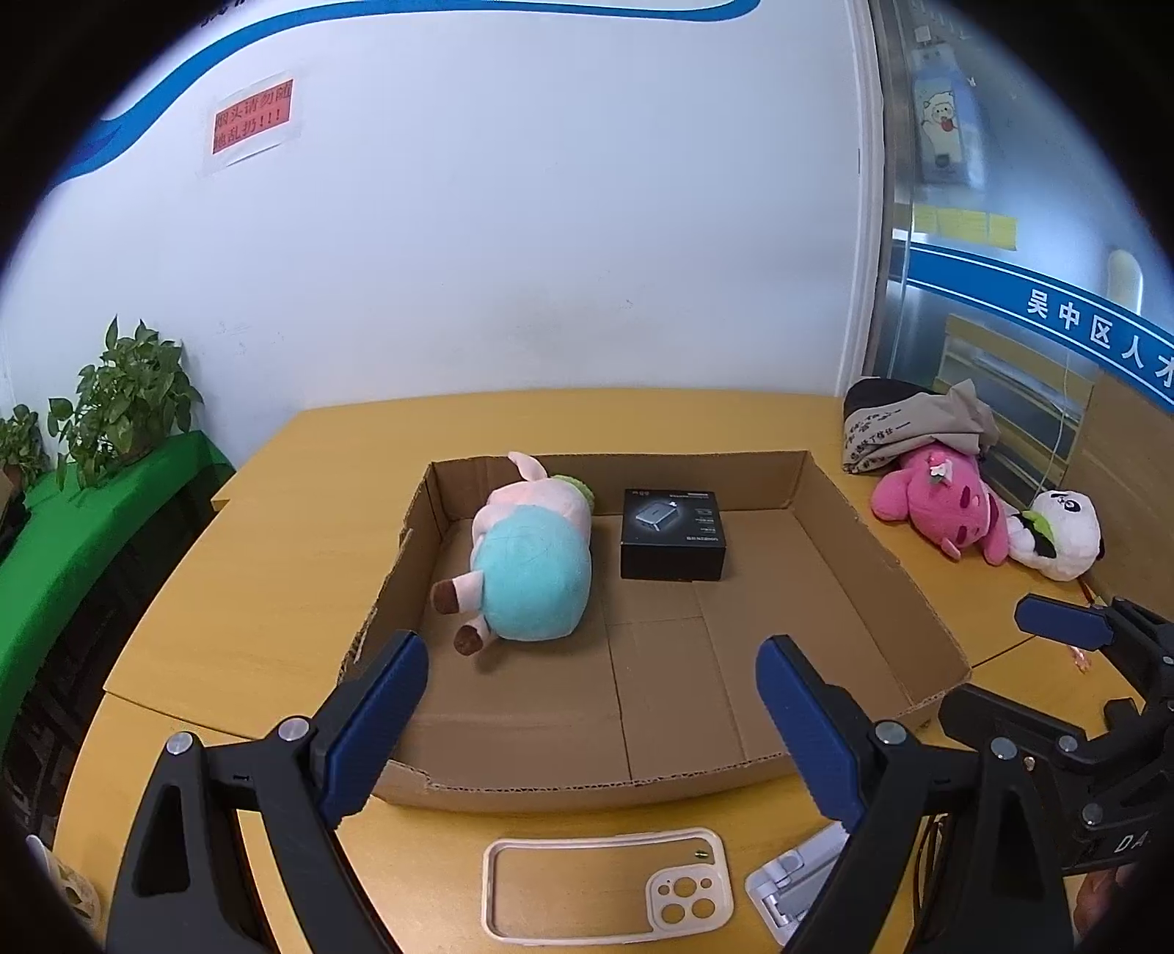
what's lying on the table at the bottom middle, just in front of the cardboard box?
a phone case
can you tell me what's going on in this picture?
black and blue grippers reach toward a shallow cardboard box on a yellow table, with a plush toy and a black box inside it, more stuffed toys off to the right and potted plants on the left.
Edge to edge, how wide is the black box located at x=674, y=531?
About 0.100 metres.
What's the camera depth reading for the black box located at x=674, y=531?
About 0.427 metres.
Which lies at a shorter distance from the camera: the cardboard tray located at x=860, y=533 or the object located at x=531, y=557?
The object located at x=531, y=557.
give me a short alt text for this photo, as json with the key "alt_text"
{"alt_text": "gripper jaws in front of an open cardboard box holding a plush toy and a small black box on a yellow table"}
